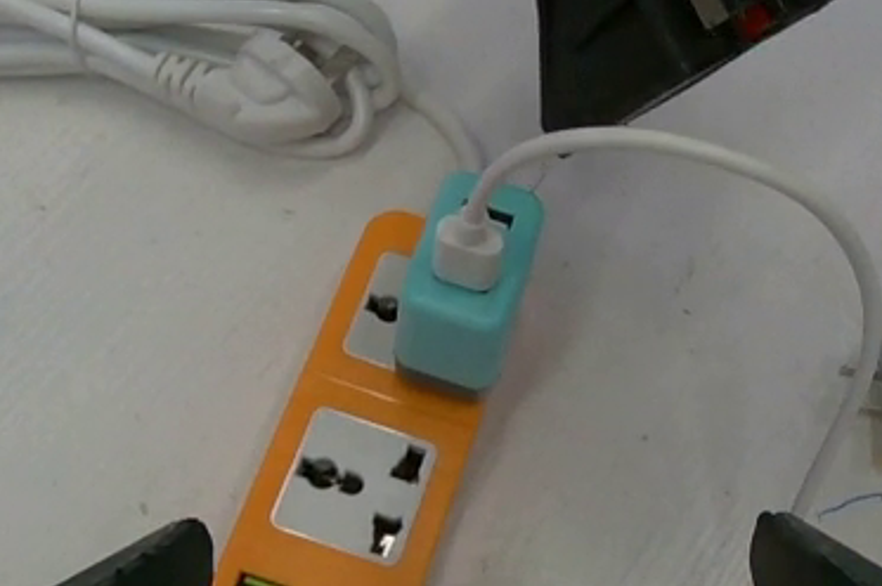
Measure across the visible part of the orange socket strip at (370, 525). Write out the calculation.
Actual size ≈ 4.8 cm
Endpoints: (253, 485), (437, 548)
Size in the image = √((437 - 253)² + (548 - 485)²) = 194 px
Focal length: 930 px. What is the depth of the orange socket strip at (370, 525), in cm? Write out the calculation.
Distance = focal length · actual size / size in the image = 930 · 4.8 / 194 = 23.0 cm
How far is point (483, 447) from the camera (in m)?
0.273
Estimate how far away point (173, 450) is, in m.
0.261
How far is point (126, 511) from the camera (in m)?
0.253
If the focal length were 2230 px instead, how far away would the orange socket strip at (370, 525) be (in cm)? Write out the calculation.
Distance = focal length · actual size / size in the image = 2230 · 4.8 / 194 = 55.2 cm
